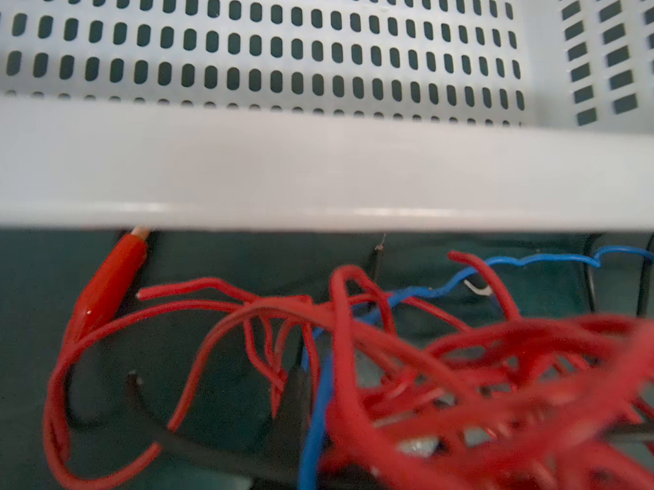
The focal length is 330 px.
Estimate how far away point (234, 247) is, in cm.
13.8
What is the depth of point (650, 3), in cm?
13.6
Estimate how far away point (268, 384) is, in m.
0.13
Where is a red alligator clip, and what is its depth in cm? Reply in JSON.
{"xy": [109, 285], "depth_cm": 12.3}
